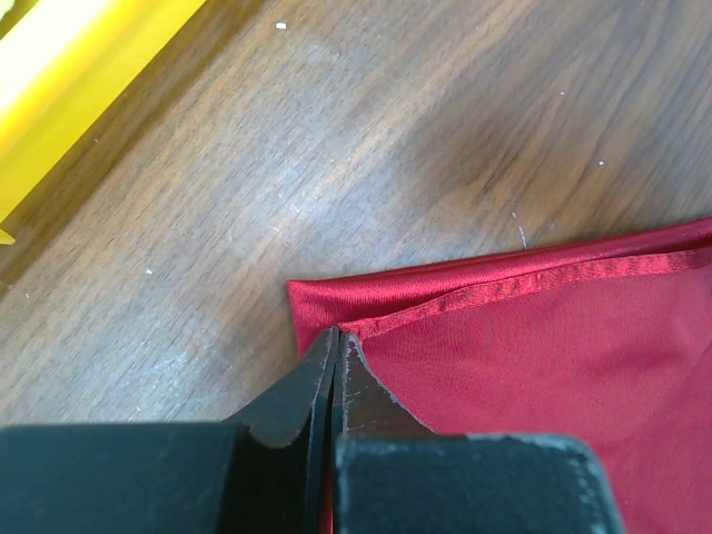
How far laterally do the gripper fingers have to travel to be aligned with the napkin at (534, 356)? right 0.083 m
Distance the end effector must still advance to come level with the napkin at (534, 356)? 0.016 m
